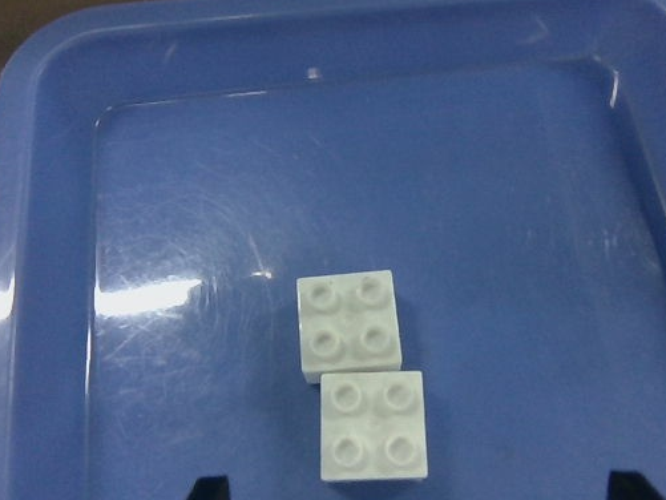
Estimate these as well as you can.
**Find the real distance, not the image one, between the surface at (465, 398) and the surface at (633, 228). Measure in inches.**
~3.7 in

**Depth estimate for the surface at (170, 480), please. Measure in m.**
~0.201 m

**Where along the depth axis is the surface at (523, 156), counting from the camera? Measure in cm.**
~24.4 cm

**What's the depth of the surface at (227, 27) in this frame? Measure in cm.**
~24.0 cm

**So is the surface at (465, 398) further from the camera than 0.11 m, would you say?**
yes

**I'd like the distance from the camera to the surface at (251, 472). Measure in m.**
~0.201 m

